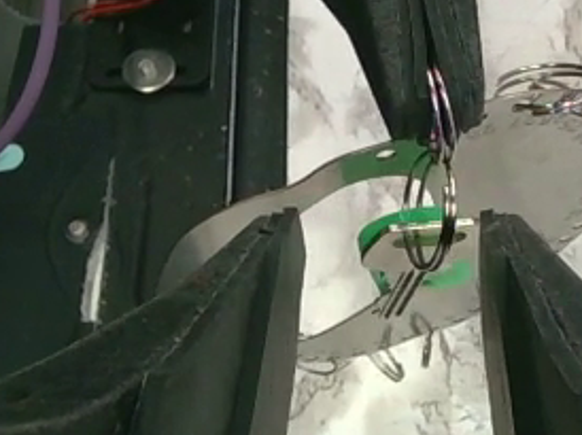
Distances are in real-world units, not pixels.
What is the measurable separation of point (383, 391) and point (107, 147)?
20.2 cm

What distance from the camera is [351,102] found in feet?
1.570

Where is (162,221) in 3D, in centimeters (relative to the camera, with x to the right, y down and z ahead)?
(-6.6, 0.1, 46.0)

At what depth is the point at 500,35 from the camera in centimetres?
49.0

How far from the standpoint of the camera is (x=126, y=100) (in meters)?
0.489

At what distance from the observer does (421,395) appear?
1.348ft

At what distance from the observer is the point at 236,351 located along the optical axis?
10.2cm

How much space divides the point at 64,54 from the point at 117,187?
0.313 ft

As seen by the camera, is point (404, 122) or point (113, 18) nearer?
point (404, 122)

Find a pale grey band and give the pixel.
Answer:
(574,166)

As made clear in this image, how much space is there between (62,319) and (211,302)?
0.357 m

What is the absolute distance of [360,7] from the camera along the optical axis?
145 mm

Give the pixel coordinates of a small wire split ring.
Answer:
(438, 119)

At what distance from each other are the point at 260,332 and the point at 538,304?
3.7cm

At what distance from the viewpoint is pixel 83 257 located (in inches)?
17.89

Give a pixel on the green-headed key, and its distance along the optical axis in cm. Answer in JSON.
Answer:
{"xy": [425, 240], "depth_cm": 16.3}

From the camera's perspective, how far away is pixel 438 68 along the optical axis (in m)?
0.142

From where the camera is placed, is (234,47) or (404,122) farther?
(234,47)

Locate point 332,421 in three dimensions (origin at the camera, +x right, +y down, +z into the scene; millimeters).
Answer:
(21, 96, 411)
